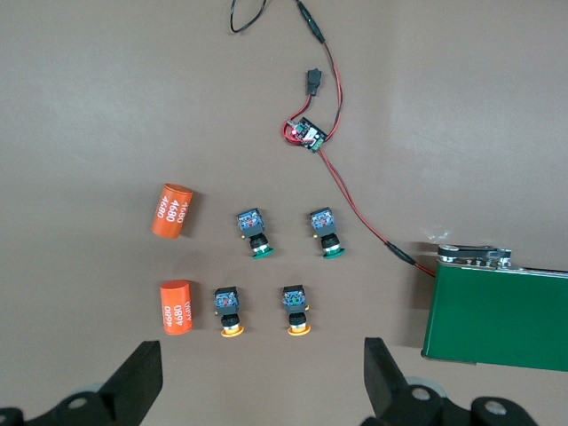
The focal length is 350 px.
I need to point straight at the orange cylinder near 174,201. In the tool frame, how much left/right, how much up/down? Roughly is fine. Left 16 centimetres and up 5 centimetres.
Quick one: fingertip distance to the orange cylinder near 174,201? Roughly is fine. Approx. 41 centimetres.
